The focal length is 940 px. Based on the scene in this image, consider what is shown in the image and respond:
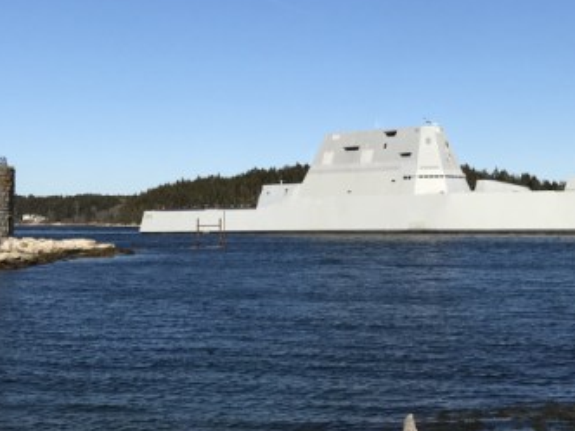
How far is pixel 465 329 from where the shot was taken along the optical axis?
22527mm

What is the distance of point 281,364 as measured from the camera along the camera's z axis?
1779 centimetres

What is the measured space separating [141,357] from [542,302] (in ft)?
45.3

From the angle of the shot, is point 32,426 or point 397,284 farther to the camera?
point 397,284

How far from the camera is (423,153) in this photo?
7324 centimetres

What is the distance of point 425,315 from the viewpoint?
2562cm

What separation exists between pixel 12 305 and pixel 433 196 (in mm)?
47743

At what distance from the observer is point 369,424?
41.0 feet

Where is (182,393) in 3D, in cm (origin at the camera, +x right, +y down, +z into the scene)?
(-161, 279, 1514)

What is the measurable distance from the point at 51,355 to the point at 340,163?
5974 centimetres

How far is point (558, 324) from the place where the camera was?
2298cm

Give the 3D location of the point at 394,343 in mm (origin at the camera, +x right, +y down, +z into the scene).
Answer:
(2329, 2786, 20433)

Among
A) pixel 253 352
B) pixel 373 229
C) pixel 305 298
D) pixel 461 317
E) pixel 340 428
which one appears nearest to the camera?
pixel 340 428

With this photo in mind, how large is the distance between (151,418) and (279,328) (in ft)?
33.5

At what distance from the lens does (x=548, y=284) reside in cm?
3400

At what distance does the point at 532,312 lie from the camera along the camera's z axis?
25.6 meters

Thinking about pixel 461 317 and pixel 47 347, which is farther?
pixel 461 317

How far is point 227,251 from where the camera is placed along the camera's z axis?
6561 centimetres

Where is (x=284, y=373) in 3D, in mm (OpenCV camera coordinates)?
(-20, 2772, 16807)

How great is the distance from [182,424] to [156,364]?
5480 mm

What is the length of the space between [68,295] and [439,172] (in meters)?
44.5

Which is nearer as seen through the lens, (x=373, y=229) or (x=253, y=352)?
(x=253, y=352)

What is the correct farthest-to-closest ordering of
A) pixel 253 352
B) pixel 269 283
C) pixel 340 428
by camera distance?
pixel 269 283
pixel 253 352
pixel 340 428
